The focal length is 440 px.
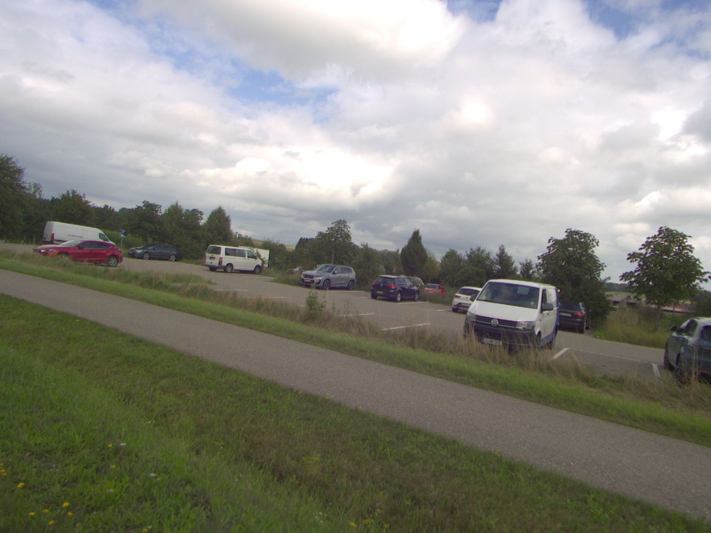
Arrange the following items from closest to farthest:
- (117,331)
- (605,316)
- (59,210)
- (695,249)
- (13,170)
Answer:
1. (117,331)
2. (695,249)
3. (605,316)
4. (13,170)
5. (59,210)

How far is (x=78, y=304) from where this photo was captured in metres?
11.3

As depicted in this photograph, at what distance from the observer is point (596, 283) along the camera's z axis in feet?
77.3

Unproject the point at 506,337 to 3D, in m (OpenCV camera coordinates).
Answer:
(3.72, 1.68, 10.54)

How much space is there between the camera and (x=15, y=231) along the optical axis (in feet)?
149

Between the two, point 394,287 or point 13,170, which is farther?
point 13,170

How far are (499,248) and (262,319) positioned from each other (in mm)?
46924

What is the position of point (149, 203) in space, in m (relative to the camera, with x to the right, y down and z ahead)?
(-19.43, -5.77, 43.31)

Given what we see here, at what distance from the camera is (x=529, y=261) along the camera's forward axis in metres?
49.9

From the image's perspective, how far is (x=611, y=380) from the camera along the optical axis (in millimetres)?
9096

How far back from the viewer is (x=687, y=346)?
30.9ft

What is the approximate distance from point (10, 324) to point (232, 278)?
66.7ft

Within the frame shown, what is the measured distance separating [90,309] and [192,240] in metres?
35.0

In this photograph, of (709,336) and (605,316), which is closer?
(709,336)

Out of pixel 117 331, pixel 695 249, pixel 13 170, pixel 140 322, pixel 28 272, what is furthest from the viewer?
pixel 13 170

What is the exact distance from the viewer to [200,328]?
32.2 ft

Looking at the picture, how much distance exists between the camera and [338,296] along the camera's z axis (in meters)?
24.4

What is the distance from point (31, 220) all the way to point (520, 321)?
190ft

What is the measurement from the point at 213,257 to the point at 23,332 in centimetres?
2575

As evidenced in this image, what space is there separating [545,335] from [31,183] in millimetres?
50622

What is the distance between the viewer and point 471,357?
1026 cm

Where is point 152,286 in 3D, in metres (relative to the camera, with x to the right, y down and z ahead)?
(-7.89, 0.76, 17.76)

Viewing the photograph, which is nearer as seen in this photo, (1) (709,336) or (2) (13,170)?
(1) (709,336)
